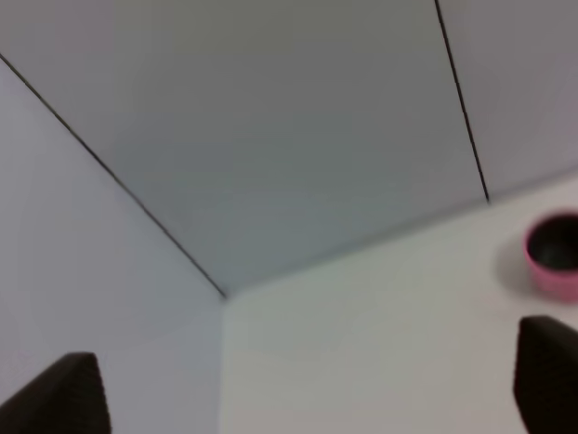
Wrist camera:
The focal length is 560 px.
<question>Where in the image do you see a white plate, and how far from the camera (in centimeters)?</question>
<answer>I can't spot any white plate.</answer>
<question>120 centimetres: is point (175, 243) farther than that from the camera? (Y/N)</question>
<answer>N.</answer>
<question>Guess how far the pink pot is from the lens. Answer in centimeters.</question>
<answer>~62.4 centimetres.</answer>
